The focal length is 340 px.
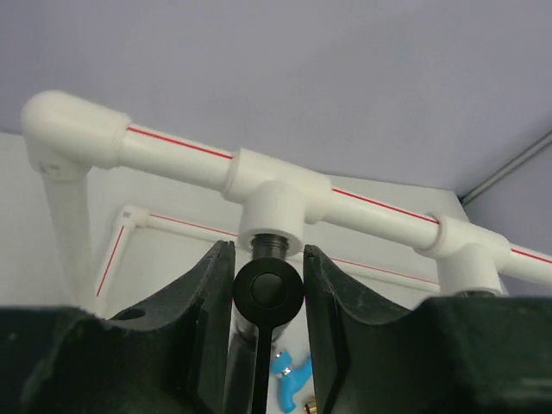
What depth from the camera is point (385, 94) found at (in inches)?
25.70

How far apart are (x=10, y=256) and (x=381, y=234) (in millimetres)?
524

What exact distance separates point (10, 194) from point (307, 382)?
55.9 centimetres

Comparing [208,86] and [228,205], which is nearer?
[208,86]

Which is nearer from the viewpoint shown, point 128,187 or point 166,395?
point 166,395

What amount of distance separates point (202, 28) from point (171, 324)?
0.530 metres

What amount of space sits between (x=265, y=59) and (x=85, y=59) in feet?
0.904

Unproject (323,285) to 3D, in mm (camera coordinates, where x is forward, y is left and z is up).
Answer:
(96, -13, -22)

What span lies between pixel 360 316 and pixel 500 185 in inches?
42.28

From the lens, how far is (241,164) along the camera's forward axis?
0.647ft

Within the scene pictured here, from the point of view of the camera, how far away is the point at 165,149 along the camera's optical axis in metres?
0.191

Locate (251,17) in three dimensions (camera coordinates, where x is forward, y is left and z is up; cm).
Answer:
(49.4, 3.8, 28.1)

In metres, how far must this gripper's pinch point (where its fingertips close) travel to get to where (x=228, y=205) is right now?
0.539

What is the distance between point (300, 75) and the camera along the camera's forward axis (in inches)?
23.27

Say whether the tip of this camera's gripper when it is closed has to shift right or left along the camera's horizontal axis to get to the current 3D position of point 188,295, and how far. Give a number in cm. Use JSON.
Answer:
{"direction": "left", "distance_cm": 2.0}

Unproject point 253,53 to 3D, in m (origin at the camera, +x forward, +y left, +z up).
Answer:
(0.543, 0.038, 0.250)

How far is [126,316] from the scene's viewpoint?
0.072 m

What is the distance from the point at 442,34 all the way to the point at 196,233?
21.33 inches

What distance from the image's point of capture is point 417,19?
532 mm

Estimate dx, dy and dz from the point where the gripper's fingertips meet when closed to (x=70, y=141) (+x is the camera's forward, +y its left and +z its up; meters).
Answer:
(0.029, 0.107, 0.054)

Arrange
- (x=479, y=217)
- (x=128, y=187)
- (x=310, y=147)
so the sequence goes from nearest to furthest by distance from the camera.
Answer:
(x=128, y=187), (x=310, y=147), (x=479, y=217)

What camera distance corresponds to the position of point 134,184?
0.628 meters

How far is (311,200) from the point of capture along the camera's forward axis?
207 millimetres

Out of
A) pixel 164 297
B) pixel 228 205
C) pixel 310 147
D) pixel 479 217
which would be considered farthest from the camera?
pixel 479 217

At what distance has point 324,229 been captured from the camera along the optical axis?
73.6 cm

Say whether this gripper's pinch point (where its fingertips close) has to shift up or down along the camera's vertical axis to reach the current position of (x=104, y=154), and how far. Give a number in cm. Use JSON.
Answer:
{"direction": "up", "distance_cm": 4.8}

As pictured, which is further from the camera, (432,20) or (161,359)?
(432,20)
